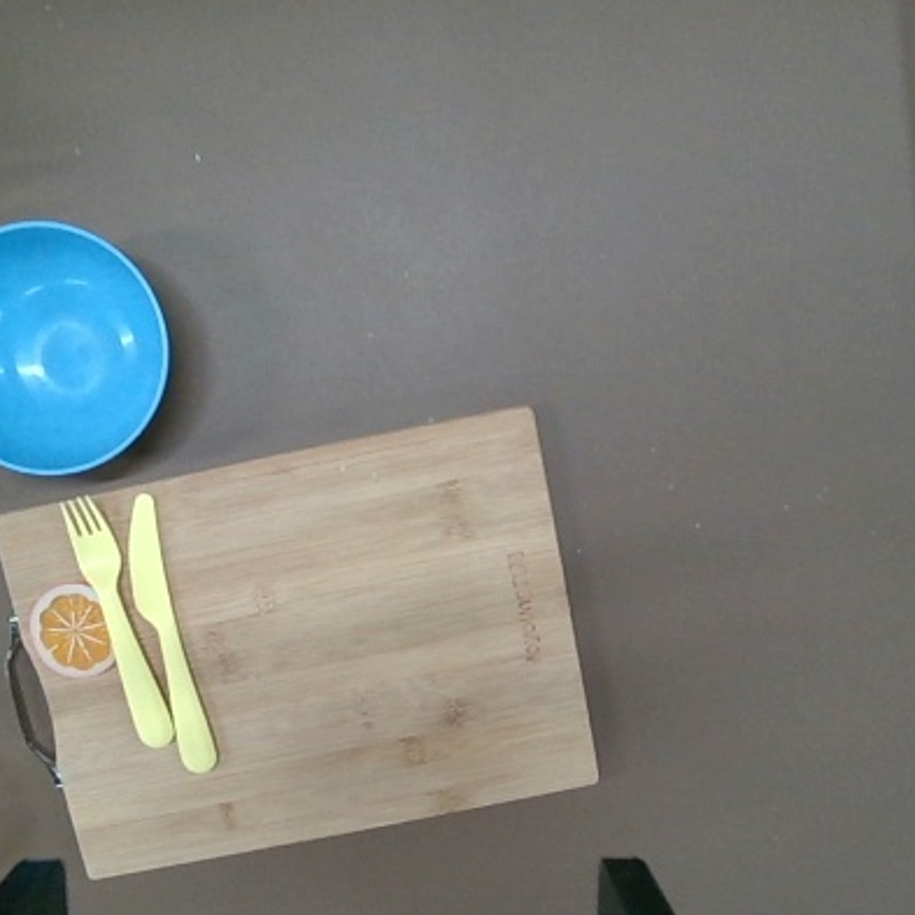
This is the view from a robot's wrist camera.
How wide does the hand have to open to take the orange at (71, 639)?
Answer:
about 4.5 centimeters
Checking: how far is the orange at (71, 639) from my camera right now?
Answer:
about 54.3 centimeters
